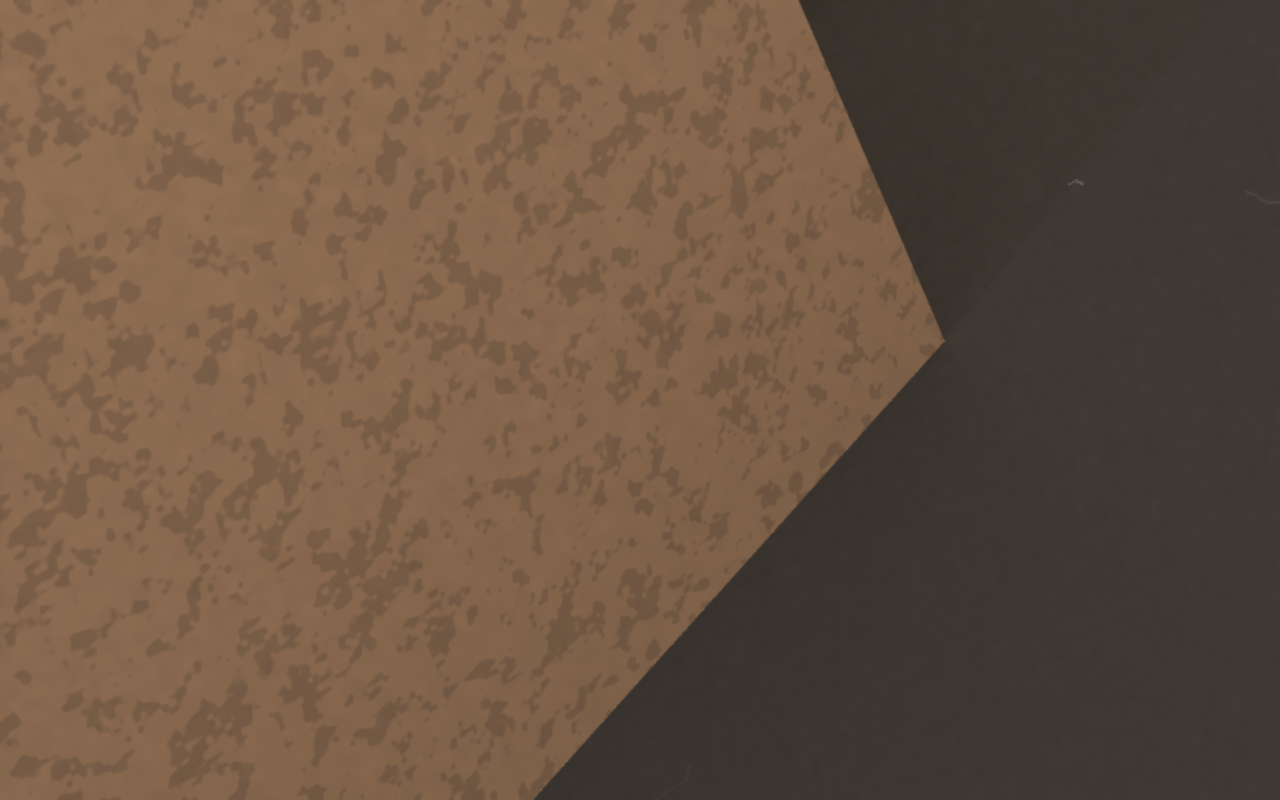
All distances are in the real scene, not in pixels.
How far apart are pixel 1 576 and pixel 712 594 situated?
0.346 ft

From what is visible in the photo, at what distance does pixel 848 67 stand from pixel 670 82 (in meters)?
0.111

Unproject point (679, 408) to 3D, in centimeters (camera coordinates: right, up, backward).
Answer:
(0.5, -0.1, -29.6)

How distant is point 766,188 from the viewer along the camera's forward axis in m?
0.296

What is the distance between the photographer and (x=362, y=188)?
0.254 m

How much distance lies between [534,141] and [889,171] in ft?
0.348

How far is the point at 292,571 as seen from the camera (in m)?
0.262

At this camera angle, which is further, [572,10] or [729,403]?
[729,403]

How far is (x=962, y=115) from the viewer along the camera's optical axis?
1.193 feet

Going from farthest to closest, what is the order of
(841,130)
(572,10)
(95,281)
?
(841,130) → (572,10) → (95,281)

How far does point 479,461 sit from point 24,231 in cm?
6.8

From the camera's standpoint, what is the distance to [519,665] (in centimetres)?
29.0

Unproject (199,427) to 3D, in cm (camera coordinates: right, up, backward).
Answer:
(-4.7, -0.3, -24.8)

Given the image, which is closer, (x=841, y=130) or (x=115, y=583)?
(x=115, y=583)

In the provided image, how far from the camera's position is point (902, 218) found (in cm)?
35.2

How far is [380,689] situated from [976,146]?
137 mm

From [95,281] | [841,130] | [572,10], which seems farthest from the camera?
[841,130]

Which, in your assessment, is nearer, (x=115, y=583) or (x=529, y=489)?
(x=115, y=583)

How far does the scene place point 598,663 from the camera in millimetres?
299

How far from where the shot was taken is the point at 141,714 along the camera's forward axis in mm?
253

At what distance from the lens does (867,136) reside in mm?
370

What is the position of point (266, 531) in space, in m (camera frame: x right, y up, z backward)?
(-0.042, -0.015, -0.258)
